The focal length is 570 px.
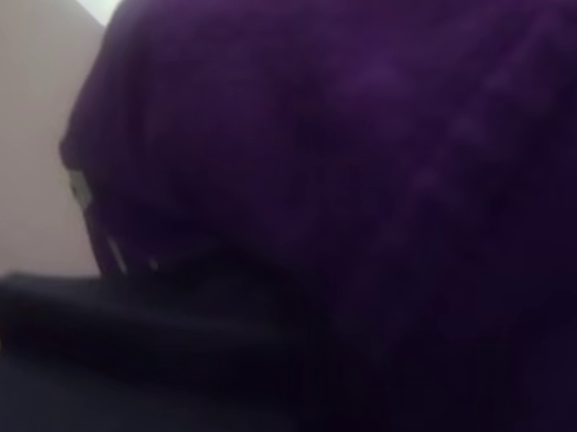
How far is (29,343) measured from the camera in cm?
5.4

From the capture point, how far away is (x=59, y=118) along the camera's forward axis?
55.9 centimetres

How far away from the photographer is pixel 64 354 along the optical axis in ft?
0.17

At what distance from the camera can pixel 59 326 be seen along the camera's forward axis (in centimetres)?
5.2

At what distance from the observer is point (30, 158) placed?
0.53 metres
